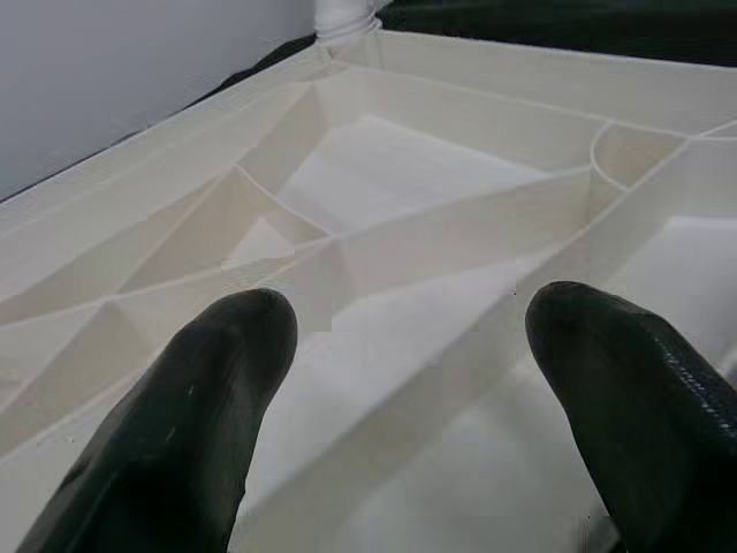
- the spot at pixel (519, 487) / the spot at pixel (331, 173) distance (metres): 0.210
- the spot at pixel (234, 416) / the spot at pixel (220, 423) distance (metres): 0.004
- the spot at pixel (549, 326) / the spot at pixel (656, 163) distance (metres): 0.134
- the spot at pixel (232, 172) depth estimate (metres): 0.267
